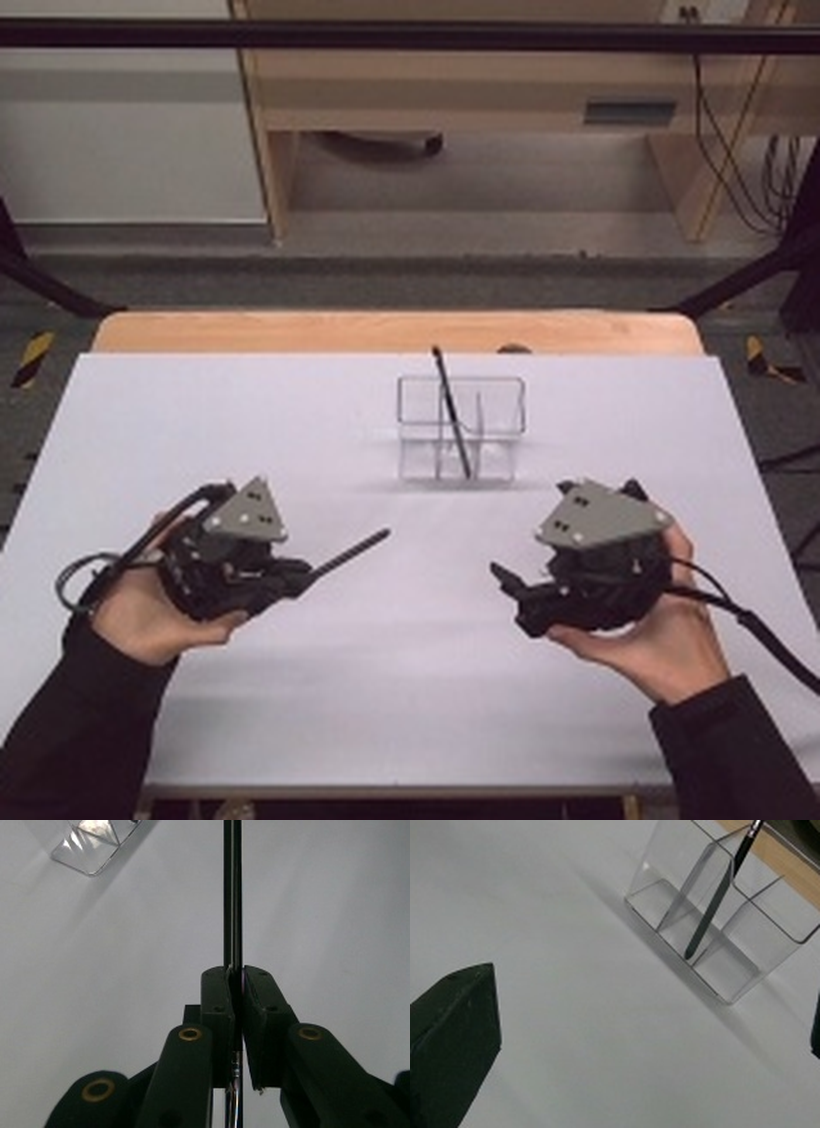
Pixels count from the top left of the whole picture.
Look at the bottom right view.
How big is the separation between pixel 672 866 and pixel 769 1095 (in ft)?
0.571

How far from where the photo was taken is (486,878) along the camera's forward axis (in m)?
0.297

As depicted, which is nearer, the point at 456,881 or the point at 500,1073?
the point at 500,1073

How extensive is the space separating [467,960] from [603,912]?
113mm

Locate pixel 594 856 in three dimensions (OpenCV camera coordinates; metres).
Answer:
(-0.018, -0.107, 0.346)

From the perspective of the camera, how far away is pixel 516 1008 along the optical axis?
24.9 cm

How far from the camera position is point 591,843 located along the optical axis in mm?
355

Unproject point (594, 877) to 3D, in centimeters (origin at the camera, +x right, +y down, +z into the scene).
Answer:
(-1.8, -8.4, 33.2)

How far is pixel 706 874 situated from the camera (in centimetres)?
25.2

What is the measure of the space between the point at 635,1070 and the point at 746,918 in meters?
0.122

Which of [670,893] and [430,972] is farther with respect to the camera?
[670,893]

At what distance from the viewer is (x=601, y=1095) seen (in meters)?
0.235

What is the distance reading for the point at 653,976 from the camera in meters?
0.294

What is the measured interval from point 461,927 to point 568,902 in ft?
0.275

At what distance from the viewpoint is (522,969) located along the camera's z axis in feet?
0.868

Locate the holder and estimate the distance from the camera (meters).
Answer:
(768,923), 0.237 meters

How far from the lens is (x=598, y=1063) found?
0.245 metres

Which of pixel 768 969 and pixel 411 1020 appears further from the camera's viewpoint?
pixel 768 969
